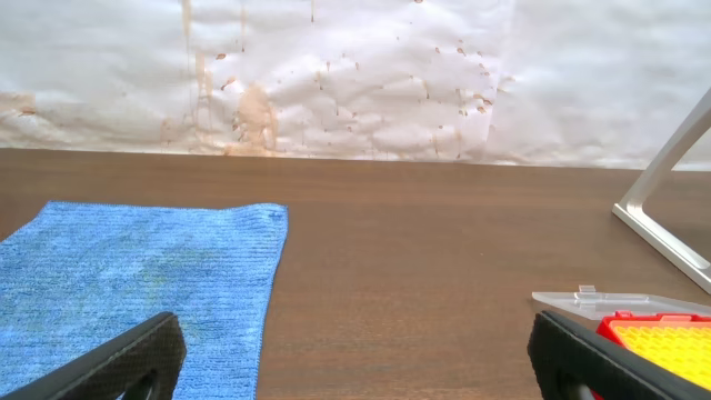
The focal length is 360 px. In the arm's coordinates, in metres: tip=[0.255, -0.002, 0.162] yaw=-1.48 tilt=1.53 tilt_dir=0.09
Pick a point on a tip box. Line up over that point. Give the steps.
Tip box: pixel (661, 332)
Going straight down, the gripper lands: below the image
Offset right in the image ≈ 0.219 m
Offset up in the image ≈ 0.121 m
Image right, in the arm's axes = (cos(yaw), sin(yaw)) = (cos(-1.48), sin(-1.48)) = (0.091, -0.996)
Image up, in the arm's axes = (-sin(yaw), cos(yaw)) = (0.996, 0.091)
Move = offset right × image right + offset up × image up = 0.219 × (0.091, -0.996) + 0.121 × (0.996, 0.091) = (0.140, -0.207) m
Goal = tip + move = (0.255, -0.002) + (0.140, -0.207) = (0.395, -0.209) m
Distance to move = √(0.140² + (-0.207)²) = 0.250 m
Lined up to begin with (within 0.02 m)? 0.250 ≥ 0.02, so no
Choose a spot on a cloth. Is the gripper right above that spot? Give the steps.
Cloth: pixel (122, 277)
Going straight down, the gripper lands: below the image
Offset right in the image ≈ -0.217 m
Offset up in the image ≈ 0.182 m
Image right, in the arm's axes = (cos(yaw), sin(yaw)) = (cos(-1.48), sin(-1.48)) = (0.091, -0.996)
Image up, in the arm's axes = (-sin(yaw), cos(yaw)) = (0.996, 0.091)
Move = offset right × image right + offset up × image up = -0.217 × (0.091, -0.996) + 0.182 × (0.996, 0.091) = (0.162, 0.233) m
Goal = tip + move = (0.255, -0.002) + (0.162, 0.233) = (0.417, 0.231) m
Distance to move = √(0.162² + 0.233²) = 0.284 m
Lined up (within 0.02 m)? 0.284 ≥ 0.02, so no
